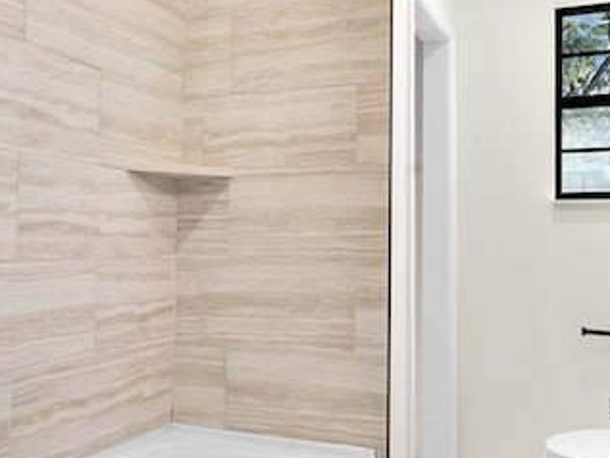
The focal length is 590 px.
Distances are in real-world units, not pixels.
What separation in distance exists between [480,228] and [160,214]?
1.33 meters

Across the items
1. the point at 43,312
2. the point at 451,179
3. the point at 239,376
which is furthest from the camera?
the point at 451,179

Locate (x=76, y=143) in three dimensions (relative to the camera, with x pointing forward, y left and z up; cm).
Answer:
(195, 65, 25)

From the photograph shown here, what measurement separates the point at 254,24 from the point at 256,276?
2.93ft

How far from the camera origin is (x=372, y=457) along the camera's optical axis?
6.15 ft

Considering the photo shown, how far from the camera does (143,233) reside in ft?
7.20

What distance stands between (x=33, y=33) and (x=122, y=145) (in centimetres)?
41

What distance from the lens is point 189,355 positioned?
7.49 ft

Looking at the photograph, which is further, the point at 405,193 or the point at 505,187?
the point at 505,187

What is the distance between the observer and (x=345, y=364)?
1.98 meters

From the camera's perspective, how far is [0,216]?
174 cm

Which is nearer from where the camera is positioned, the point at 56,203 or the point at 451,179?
the point at 56,203

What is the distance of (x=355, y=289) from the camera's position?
1.98 m

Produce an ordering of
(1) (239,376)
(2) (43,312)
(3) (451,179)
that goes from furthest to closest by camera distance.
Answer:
(3) (451,179)
(1) (239,376)
(2) (43,312)

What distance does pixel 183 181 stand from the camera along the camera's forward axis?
232 cm

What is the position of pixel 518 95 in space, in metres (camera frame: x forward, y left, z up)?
(2.54, -0.95, 0.60)

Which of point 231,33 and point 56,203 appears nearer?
point 56,203

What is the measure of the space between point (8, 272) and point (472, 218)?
5.76 feet

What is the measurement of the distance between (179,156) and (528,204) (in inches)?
56.7

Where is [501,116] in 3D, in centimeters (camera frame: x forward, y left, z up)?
(257, -88, 51)

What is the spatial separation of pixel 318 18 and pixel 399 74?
341mm

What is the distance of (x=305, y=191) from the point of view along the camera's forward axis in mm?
2087

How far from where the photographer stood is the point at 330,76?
6.78ft
